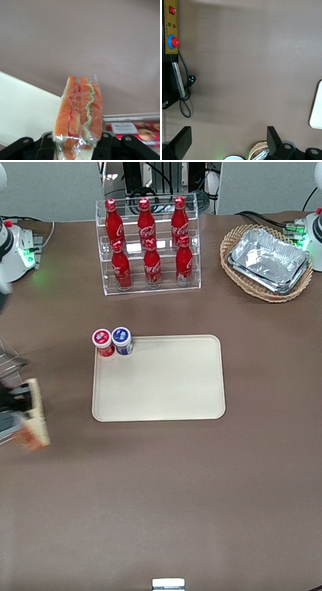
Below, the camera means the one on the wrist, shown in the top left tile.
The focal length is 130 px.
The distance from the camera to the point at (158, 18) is 0.422 m.
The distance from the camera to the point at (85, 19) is 0.455 m.
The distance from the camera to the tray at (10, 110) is 0.515 m.
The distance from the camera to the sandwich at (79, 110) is 0.138 m.
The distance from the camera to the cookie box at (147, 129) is 0.379 m.
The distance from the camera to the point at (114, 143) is 0.104 m.
